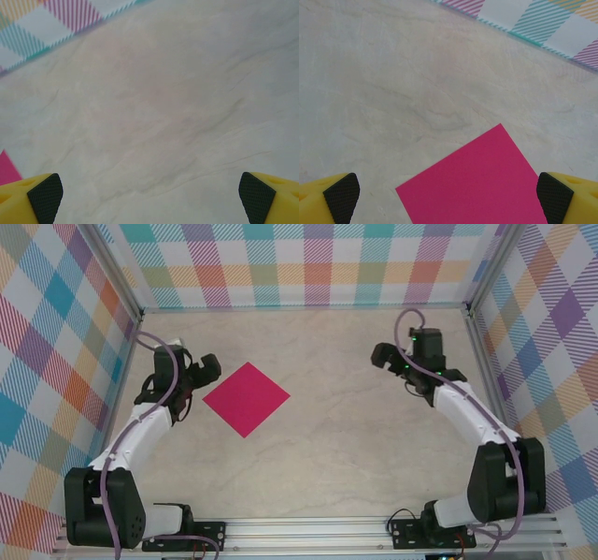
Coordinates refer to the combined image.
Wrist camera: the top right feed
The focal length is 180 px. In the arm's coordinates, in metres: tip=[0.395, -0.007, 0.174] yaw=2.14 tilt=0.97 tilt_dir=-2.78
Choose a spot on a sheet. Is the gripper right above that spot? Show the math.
Sheet: pixel (476, 184)
Where the gripper would land: (410, 197)
Gap right in the image ≈ 0.089 m
Gap up in the image ≈ 0.017 m
Image right, in the arm's axes = (cos(yaw), sin(yaw)) = (cos(2.14), sin(2.14)) = (-0.539, 0.842)
Image up, in the arm's axes = (-sin(yaw), cos(yaw)) = (-0.842, -0.539)
Move = gap right × image right + gap up × image up = 0.089 × (-0.539, 0.842) + 0.017 × (-0.842, -0.539) = (-0.062, 0.066) m
New position = tip + move = (0.395, -0.007) + (-0.062, 0.066) = (0.333, 0.059) m
Length of the move = √((-0.062)² + 0.066²) = 0.091 m
Lined up (within 0.02 m)? 0.091 ≥ 0.02, so no
